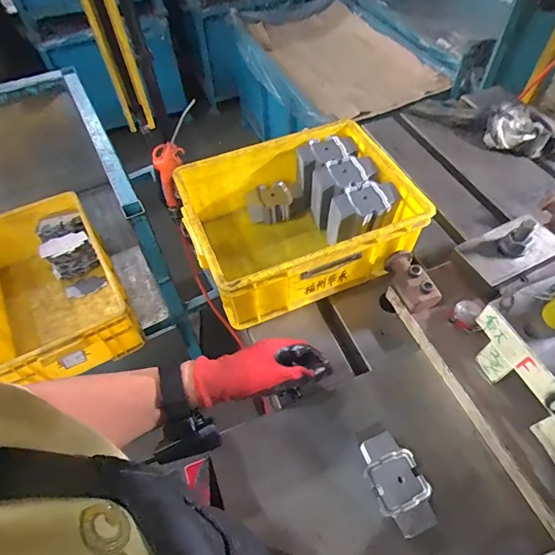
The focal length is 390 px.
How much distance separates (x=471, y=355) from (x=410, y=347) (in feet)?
0.269

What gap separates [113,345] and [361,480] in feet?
2.764

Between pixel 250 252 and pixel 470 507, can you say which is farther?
pixel 250 252

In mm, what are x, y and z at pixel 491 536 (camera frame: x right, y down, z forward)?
(244, 296, 443)

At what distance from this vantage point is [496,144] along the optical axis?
87.2cm

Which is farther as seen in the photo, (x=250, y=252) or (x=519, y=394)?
(x=250, y=252)

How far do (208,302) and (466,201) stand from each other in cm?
78.7

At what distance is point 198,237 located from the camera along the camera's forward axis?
576 millimetres

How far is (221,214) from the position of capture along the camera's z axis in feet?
2.449

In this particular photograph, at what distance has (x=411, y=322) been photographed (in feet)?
1.897

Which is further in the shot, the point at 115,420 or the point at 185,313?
the point at 185,313

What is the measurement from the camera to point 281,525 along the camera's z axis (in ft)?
1.501

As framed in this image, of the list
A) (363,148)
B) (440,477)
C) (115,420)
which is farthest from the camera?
(363,148)

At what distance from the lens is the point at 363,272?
64.2cm

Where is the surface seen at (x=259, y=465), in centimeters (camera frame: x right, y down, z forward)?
(-2.3, 23.6, 48.6)

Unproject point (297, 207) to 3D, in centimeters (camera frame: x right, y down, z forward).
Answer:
(3.8, -13.3, 73.0)

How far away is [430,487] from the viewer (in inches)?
17.92

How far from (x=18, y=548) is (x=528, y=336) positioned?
497 millimetres

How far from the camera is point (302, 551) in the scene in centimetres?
44.4

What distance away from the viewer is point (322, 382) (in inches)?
21.91

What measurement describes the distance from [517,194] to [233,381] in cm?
70.0

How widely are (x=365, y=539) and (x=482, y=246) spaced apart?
0.451 meters

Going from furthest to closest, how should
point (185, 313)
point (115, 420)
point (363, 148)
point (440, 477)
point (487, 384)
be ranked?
point (185, 313), point (363, 148), point (487, 384), point (440, 477), point (115, 420)
